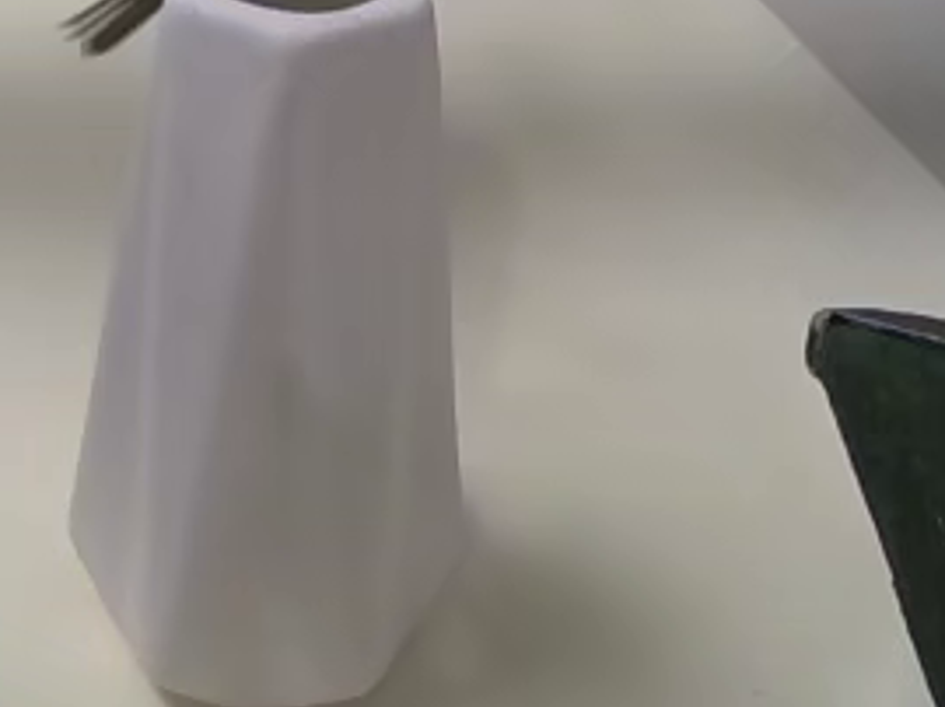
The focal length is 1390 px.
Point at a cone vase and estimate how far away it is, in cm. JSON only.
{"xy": [267, 320], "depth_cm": 21.9}
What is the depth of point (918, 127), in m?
0.461
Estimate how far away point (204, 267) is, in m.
0.219
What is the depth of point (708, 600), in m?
0.293
